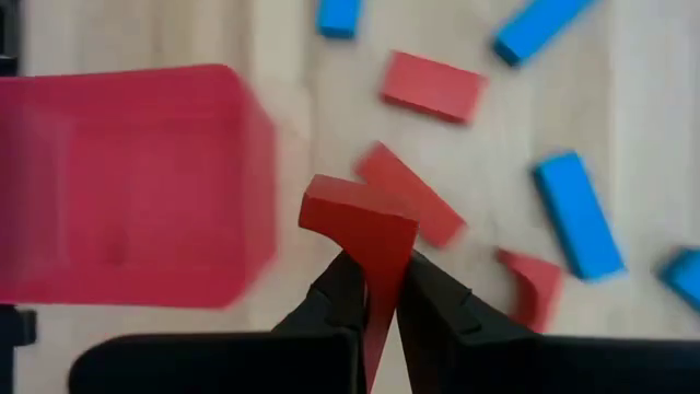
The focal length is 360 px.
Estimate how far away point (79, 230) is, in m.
0.262
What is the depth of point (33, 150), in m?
0.252
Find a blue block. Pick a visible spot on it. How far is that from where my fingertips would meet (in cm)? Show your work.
Where the fingertips would meet: pixel (386, 259), depth ≈ 10.9 cm
Blue block: pixel (564, 187), depth ≈ 20.8 cm
Forward = object depth - fingertip depth = 20.8 - 10.9 = 9.9 cm
Right of the fingertips ≈ 11.5 cm
Down from the fingertips ≈ -2.6 cm
Straight-line distance = √(forward² + right² + down²) = √(9.9² + 11.5² + (-2.6)²) = 15.4 cm
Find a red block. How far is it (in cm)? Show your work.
Pixel: (429, 87)
Edges: (387, 74), (475, 101)
Apparent span = √((475 - 387)² + (101 - 74)²) = 92 px
True span ≈ 5.7 cm
Distance = focal length · true span / apparent span = 360 · 5.7 / 92 = 22.3 cm
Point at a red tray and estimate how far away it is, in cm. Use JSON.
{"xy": [137, 148], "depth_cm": 25.7}
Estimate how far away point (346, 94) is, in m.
0.239
